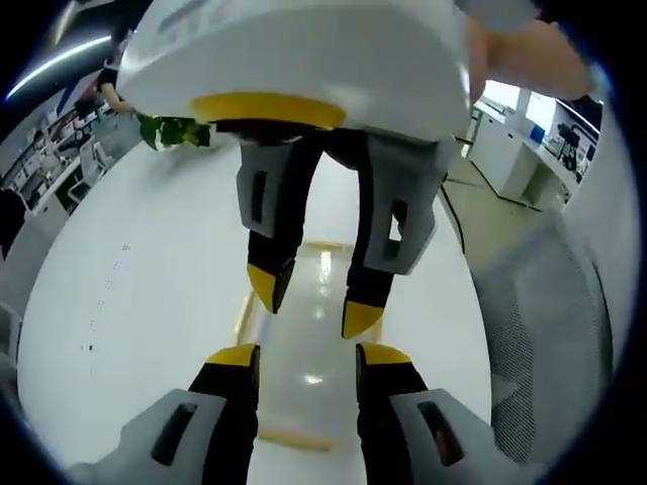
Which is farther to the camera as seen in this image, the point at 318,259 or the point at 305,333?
the point at 318,259

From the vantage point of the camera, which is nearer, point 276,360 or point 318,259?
point 276,360

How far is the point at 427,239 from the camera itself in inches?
3.21

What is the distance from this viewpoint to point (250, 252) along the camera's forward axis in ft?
0.41

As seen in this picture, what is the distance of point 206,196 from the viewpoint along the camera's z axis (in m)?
0.39

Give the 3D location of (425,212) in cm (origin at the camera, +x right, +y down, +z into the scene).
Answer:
(4.2, -1.3, 7.6)

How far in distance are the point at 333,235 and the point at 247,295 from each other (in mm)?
150

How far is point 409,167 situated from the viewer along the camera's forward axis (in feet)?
0.23

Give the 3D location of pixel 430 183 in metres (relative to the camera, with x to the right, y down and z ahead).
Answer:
(0.041, -0.023, 0.069)

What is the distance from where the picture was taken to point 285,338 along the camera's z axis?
22.2 centimetres

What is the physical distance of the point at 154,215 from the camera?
364 mm

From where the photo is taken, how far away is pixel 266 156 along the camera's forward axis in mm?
90

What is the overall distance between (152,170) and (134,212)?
0.23 m

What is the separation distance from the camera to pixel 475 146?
6.648ft

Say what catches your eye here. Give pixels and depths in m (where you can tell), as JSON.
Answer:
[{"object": "mesh chair", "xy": [551, 334]}, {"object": "leafy plant", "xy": [173, 130], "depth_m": 0.411}, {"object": "white table", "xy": [132, 303]}, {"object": "yellow latch", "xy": [295, 439]}]

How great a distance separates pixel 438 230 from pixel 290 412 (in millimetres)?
342

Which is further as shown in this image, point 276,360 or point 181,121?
point 181,121

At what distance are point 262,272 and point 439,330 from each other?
224mm
